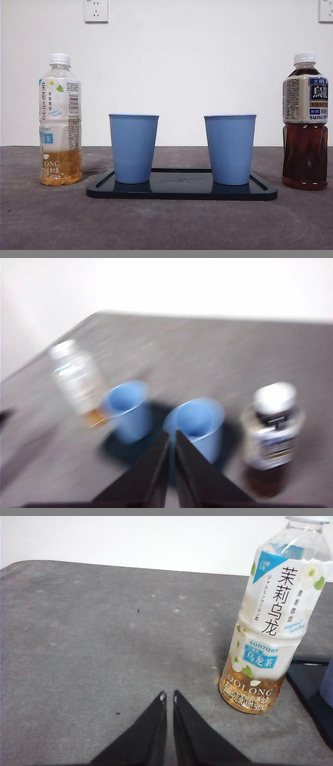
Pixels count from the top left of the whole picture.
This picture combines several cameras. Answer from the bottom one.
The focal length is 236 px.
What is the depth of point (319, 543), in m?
0.181
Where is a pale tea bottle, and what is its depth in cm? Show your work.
Location: (273, 623)
Edge pixels: (242, 603), (308, 622)
Size in the image = √((308 - 242)² + (622 - 603)²) = 69 px
Physical size ≈ 5.9 cm
Distance = focal length · physical size / size in the image = 236 · 5.9 / 69 = 20.2 cm
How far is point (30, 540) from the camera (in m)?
0.651
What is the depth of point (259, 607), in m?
0.206
